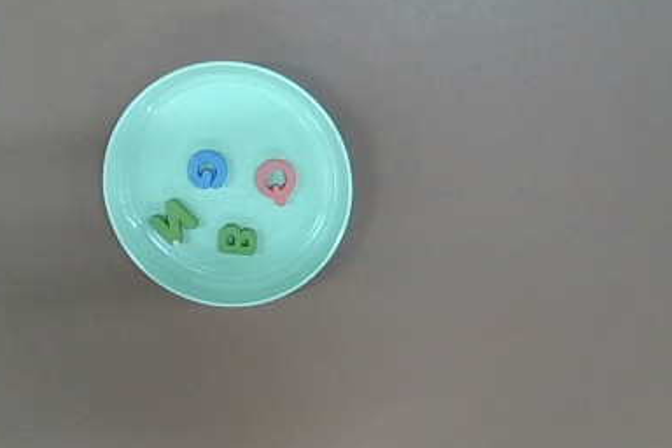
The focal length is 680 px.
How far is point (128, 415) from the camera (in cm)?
63.2
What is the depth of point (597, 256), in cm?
58.2
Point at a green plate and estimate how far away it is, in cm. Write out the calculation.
Location: (237, 228)
Endpoints: (104, 183), (350, 183)
Apparent span = 350 - 104 = 246 px
Real span ≈ 19.7 cm
Depth = focal length × real span / apparent span = 680 × 19.7 / 246 = 54.5 cm
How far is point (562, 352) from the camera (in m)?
0.610
